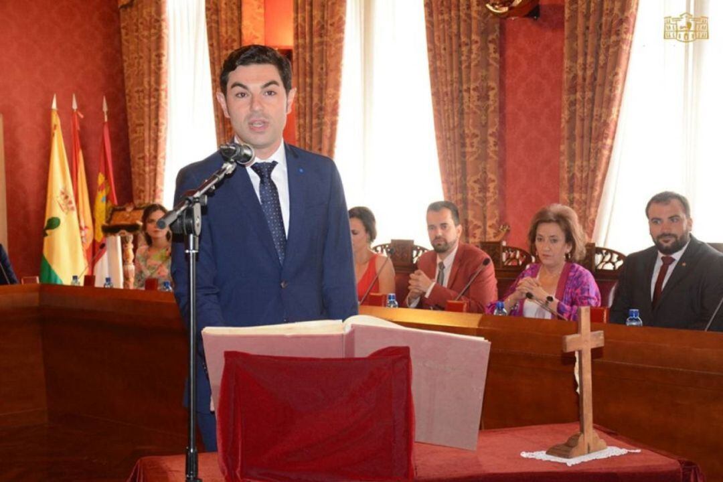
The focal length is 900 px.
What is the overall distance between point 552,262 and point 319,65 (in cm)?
390

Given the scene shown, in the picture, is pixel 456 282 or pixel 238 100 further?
pixel 456 282

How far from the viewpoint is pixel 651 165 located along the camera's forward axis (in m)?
6.03

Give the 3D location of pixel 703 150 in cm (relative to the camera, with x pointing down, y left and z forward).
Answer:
(-58, -219, 575)

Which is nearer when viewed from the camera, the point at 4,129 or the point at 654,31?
the point at 654,31

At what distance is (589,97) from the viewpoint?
6.09 metres

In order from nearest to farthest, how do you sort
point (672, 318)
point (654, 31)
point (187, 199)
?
point (187, 199), point (672, 318), point (654, 31)

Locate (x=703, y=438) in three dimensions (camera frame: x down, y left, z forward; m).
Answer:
(0.56, -0.97, 2.55)

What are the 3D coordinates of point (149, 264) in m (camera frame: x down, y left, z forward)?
(0.15, 1.42, 6.03)

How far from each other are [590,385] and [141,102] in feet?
25.4

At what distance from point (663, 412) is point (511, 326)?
607 millimetres

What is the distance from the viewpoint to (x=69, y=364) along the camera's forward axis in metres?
5.02

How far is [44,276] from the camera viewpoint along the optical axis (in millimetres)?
8320

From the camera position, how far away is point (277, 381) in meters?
1.54

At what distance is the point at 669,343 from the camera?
2604 mm

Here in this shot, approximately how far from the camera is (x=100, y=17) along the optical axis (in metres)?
9.02

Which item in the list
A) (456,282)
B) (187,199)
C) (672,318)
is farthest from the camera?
(456,282)

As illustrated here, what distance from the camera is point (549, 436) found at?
206cm

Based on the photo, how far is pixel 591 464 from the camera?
1.83 m

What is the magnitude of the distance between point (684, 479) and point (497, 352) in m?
1.30

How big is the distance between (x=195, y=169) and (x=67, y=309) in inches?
127

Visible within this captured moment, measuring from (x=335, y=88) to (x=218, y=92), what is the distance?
18.2ft

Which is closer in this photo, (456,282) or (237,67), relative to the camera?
(237,67)
